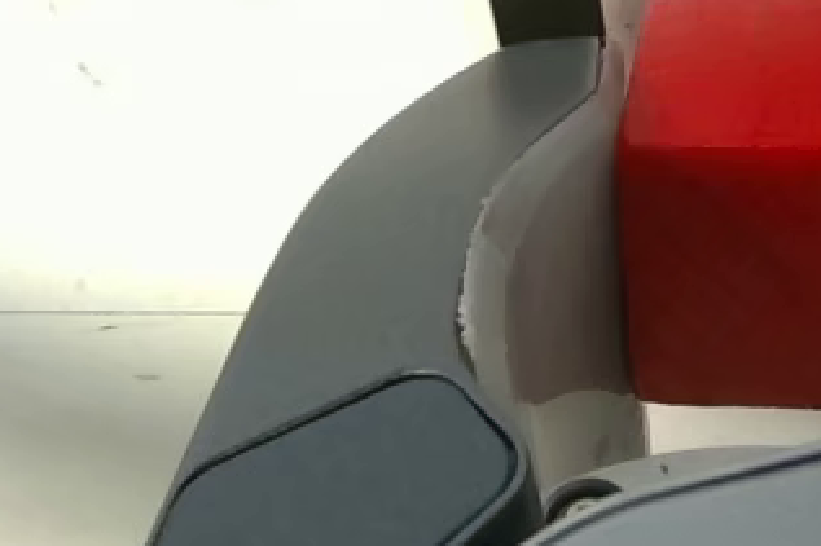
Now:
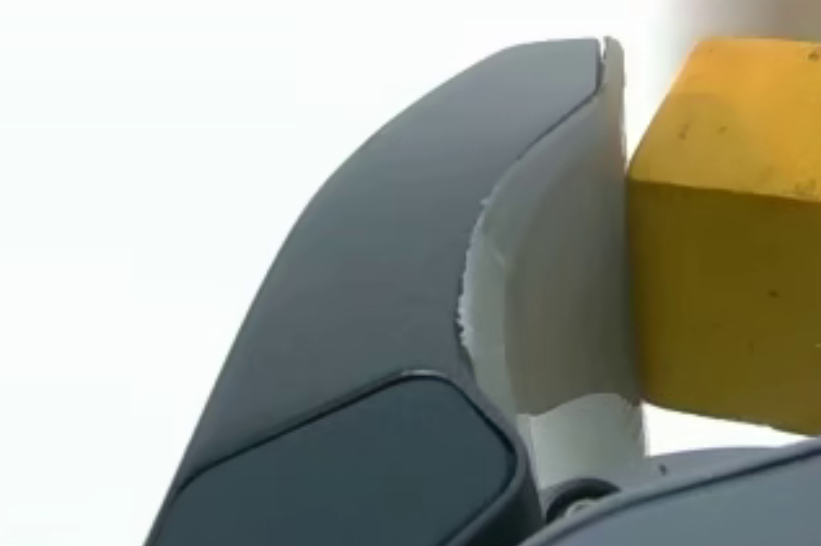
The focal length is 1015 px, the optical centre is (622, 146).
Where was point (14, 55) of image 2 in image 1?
out of view
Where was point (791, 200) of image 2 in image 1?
moved
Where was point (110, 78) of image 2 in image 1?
out of view
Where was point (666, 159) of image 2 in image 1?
moved
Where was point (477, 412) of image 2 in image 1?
on the gripper
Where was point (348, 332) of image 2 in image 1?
on the gripper
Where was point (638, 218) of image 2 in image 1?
moved
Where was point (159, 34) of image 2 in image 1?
out of view
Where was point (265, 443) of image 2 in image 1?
on the gripper
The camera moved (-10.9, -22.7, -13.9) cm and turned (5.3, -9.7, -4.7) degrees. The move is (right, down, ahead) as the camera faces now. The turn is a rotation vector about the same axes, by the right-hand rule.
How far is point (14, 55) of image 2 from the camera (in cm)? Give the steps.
Same point in image 1: out of view, so can't triangulate
Depth by eye ≈ 25.0 cm
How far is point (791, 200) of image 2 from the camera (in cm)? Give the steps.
Same point in image 1: it moved, so can't triangulate
Depth by eye ≈ 10.9 cm
